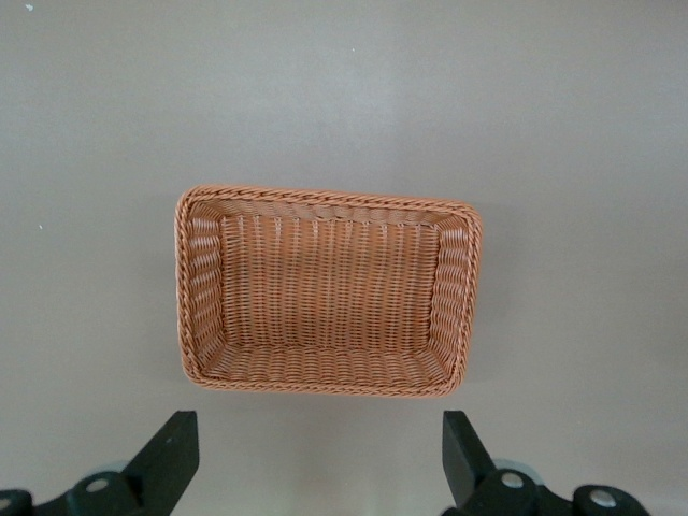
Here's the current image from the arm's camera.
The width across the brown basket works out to 0.24 metres.
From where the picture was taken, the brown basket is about 0.54 metres away.
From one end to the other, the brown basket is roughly 0.34 metres.
